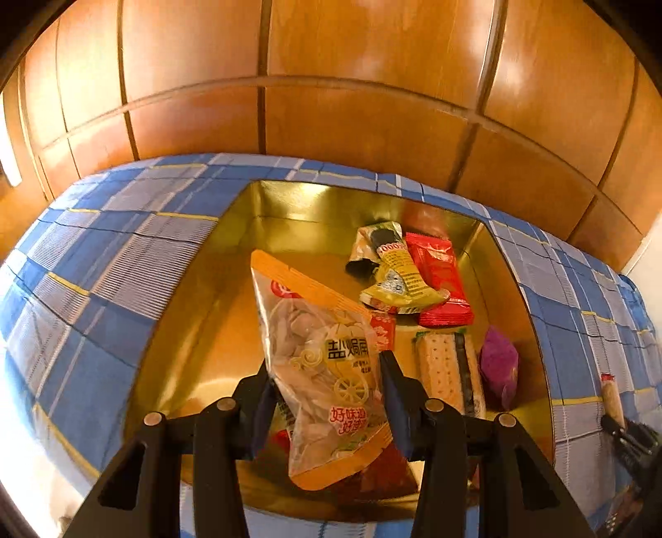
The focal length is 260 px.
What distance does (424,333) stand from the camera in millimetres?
194

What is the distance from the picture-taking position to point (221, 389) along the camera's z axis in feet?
0.543

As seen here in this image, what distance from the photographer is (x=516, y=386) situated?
148 mm

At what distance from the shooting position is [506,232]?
353mm

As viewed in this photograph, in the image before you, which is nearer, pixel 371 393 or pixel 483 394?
pixel 371 393

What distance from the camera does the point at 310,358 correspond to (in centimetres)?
9.9

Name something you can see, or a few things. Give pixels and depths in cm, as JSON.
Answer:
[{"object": "orange-edged pouch", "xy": [318, 364], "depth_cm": 9.9}, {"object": "gold tin", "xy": [289, 207], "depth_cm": 28.0}]

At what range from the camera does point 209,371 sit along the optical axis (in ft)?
0.567

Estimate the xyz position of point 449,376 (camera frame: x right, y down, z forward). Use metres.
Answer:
(0.090, 0.066, 0.166)

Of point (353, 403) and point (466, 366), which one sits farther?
point (466, 366)

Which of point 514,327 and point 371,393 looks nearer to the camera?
point 371,393

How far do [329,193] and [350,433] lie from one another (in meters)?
0.236

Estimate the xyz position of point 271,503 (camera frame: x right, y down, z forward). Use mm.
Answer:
(-37, 139, 117)

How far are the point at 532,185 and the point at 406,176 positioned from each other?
0.937 feet

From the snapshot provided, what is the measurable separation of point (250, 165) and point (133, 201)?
223 millimetres

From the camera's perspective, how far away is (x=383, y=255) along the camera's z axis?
22.3 cm

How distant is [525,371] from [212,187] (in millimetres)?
455

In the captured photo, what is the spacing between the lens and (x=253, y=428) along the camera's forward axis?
0.224 feet
